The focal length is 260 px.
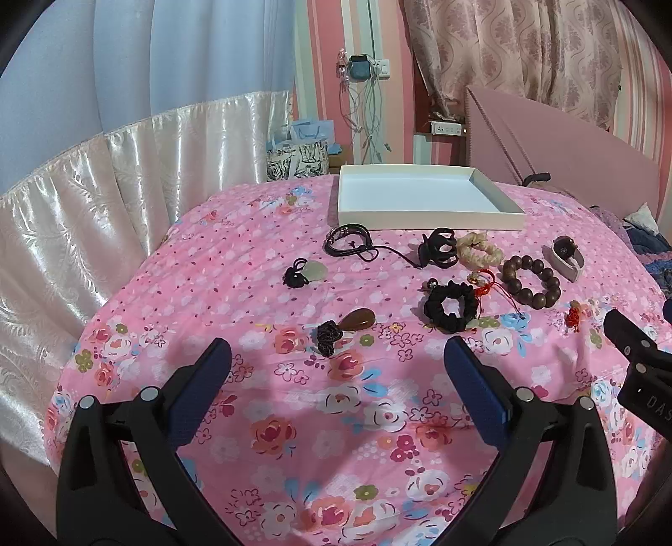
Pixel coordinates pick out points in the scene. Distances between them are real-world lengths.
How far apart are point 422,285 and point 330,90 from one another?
105.9 centimetres

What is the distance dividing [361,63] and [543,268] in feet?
3.439

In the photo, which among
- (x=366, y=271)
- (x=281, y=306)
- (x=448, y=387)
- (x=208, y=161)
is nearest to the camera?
(x=448, y=387)

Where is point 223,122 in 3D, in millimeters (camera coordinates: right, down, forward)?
(-288, -374, 547)

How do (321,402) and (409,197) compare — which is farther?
(409,197)

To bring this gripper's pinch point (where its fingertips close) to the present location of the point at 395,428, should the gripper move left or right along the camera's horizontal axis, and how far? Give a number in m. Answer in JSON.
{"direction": "right", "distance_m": 0.045}

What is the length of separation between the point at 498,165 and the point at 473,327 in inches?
41.62

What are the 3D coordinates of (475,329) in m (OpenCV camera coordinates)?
(0.137, 0.061, 0.224)

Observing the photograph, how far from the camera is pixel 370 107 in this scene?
0.992 m

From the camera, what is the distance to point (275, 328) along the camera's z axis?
251 millimetres

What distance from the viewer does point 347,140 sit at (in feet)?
3.611

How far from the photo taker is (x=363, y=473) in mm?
137

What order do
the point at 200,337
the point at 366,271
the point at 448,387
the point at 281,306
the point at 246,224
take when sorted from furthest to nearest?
the point at 246,224
the point at 366,271
the point at 281,306
the point at 200,337
the point at 448,387

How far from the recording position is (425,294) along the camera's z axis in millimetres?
275

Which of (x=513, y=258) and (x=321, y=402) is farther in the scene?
(x=513, y=258)

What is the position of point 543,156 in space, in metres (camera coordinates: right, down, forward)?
(0.998, -0.534, 0.860)

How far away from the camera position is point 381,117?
3.320ft

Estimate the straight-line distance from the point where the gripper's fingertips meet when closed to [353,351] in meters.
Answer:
0.104

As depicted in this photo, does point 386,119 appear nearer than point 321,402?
No

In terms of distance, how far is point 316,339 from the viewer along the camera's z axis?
23.6 centimetres

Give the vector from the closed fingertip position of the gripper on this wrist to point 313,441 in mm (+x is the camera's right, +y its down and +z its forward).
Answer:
(-15, 93, 29)

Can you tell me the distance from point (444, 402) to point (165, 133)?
0.612 metres

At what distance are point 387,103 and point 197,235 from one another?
995 mm

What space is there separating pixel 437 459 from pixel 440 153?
1.240 metres

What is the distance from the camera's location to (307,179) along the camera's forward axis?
58.2cm

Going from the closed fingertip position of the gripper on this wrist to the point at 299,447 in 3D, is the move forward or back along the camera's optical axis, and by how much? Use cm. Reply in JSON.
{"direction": "forward", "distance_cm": 2.5}

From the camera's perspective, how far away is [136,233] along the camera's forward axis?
361mm
